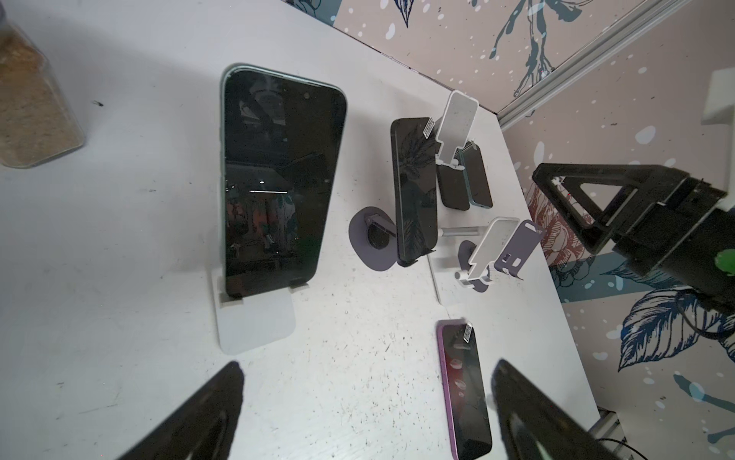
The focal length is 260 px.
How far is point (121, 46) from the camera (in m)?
0.260
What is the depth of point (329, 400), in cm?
25.7
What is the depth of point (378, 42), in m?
0.541
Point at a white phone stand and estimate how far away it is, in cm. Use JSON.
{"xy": [254, 323], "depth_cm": 23.6}
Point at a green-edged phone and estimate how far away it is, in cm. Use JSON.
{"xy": [278, 179], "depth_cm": 16.2}
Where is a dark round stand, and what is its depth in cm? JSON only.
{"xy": [369, 243], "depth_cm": 34.8}
